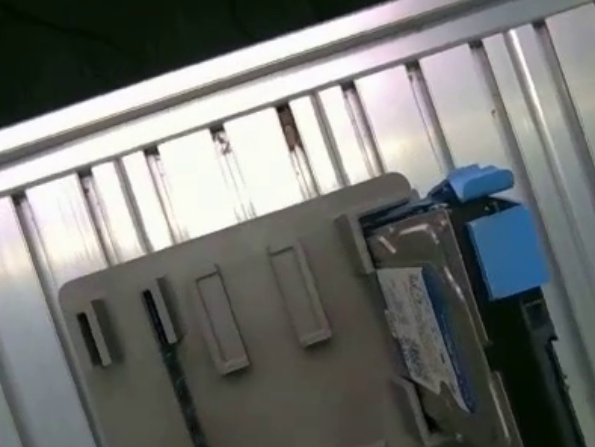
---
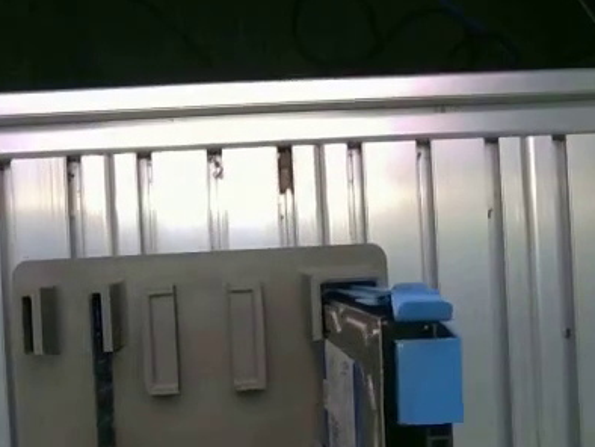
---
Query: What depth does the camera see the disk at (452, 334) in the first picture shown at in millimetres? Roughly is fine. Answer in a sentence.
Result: Seen from the camera, the disk at (452, 334) in the first picture shown lies at a depth of 221 mm.
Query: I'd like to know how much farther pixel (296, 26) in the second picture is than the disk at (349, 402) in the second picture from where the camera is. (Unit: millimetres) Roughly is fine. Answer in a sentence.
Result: Compared with the disk at (349, 402) in the second picture, pixel (296, 26) in the second picture is farther from the lens by 980 mm.
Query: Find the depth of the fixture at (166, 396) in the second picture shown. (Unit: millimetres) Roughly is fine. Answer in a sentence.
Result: The camera is separated from the fixture at (166, 396) in the second picture shown by 321 mm.
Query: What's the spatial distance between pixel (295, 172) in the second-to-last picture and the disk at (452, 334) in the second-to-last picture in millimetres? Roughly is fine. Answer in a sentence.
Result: Going straight from pixel (295, 172) in the second-to-last picture to the disk at (452, 334) in the second-to-last picture covers 157 mm.
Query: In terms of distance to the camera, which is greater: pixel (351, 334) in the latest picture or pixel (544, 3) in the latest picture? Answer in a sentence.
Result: Looking at pixel (351, 334) in the latest picture and pixel (544, 3) in the latest picture, the one further back is pixel (544, 3) in the latest picture.
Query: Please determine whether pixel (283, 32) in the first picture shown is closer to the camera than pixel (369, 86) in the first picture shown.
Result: no
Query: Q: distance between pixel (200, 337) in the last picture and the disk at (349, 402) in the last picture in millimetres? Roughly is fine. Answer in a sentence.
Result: Pixel (200, 337) in the last picture and the disk at (349, 402) in the last picture are 117 mm apart.
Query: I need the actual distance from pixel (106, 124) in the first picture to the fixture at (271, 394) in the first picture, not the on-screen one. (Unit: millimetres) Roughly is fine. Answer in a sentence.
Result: The real-world distance between pixel (106, 124) in the first picture and the fixture at (271, 394) in the first picture is approximately 182 mm.
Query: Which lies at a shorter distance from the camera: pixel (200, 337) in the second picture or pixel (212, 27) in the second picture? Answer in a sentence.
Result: Checking pixel (200, 337) in the second picture against pixel (212, 27) in the second picture, the one with less depth is pixel (200, 337) in the second picture.
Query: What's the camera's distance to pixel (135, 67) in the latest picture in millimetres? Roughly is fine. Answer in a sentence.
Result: The camera sees pixel (135, 67) in the latest picture at a depth of 1189 mm.
